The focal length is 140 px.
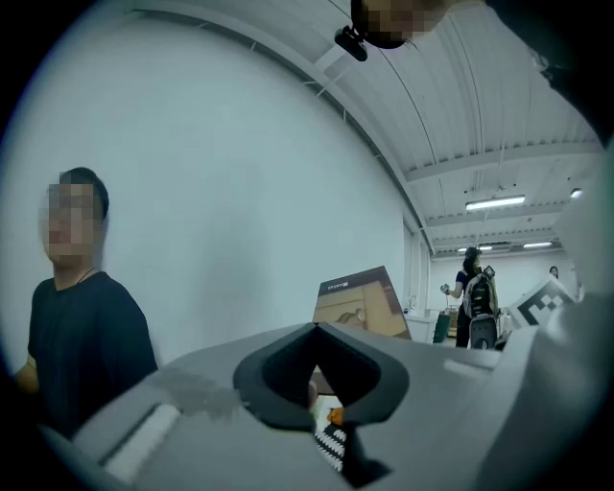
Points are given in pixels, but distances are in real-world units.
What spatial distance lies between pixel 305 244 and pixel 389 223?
1302mm

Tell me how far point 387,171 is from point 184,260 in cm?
243.1

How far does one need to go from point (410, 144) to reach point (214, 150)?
6.944ft

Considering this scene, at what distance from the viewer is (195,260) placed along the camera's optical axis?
425mm

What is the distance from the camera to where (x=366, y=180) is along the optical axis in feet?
4.294

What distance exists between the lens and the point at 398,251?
69.00 inches

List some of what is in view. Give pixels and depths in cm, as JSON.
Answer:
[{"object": "book", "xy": [359, 302], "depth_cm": 25.8}]

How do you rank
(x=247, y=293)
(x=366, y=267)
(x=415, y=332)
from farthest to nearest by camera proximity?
(x=415, y=332) → (x=366, y=267) → (x=247, y=293)

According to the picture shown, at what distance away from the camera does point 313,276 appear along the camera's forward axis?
0.766m

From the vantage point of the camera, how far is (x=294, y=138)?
0.746m

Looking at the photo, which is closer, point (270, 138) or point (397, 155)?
point (270, 138)

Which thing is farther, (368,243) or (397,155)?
(397,155)

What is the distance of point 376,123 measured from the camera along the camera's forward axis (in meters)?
1.243

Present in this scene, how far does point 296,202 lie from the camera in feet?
2.403

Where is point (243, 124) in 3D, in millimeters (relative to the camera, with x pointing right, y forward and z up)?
(-334, 540, 633)

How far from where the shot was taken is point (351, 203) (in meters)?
1.074

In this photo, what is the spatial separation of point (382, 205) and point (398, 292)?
3.651 feet

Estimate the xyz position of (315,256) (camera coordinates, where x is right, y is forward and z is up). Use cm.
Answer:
(2.5, 78.5, -2.9)
